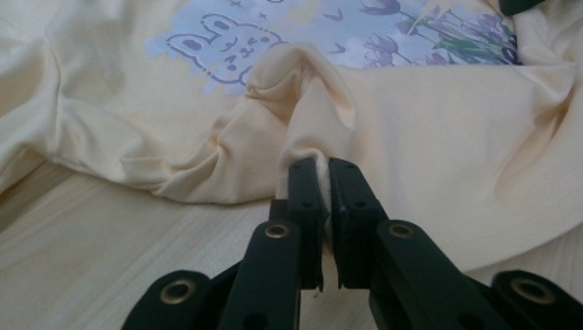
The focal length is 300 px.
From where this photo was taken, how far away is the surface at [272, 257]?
6.3 centimetres
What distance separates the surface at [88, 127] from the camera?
13.4 centimetres
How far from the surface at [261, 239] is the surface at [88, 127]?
11.2 centimetres
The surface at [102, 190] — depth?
13.6 centimetres
